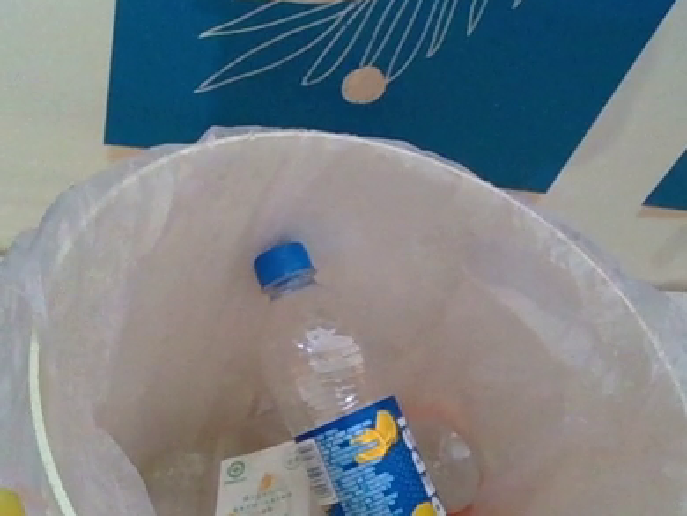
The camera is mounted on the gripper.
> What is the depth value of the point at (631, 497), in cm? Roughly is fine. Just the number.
29
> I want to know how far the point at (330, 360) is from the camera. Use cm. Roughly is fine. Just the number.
36
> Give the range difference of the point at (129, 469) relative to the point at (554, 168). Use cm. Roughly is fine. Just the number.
-43
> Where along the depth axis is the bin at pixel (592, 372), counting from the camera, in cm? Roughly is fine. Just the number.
33
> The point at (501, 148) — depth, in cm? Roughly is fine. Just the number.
63
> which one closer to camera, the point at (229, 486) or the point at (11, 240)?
point at (229, 486)
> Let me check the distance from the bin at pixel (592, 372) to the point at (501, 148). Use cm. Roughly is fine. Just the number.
34
